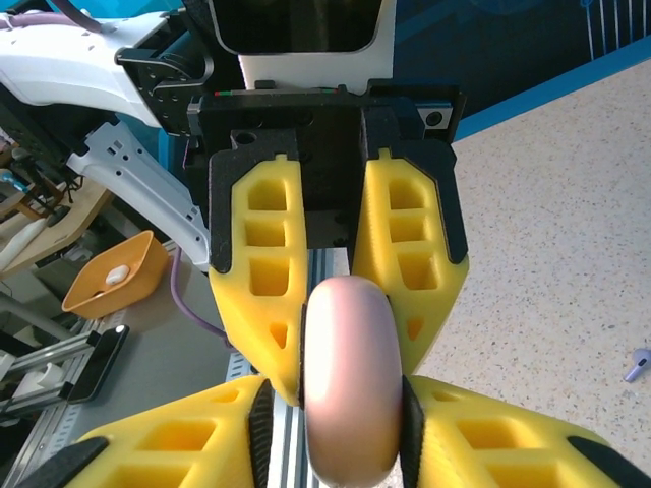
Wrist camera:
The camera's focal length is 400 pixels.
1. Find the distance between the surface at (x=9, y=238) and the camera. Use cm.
184.6 centimeters.
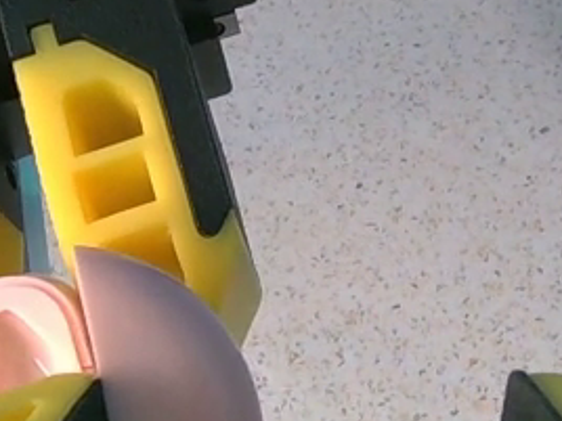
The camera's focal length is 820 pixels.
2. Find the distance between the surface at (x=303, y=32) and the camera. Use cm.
52.0 centimeters.
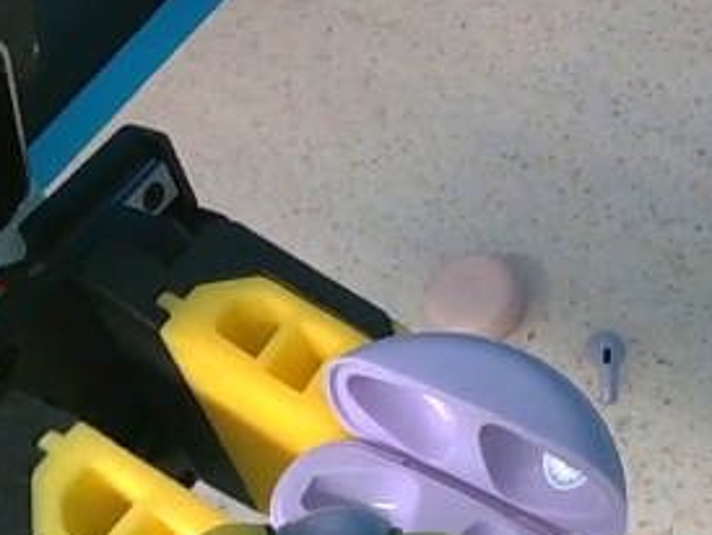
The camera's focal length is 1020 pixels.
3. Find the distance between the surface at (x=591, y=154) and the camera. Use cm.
53.0 centimeters.
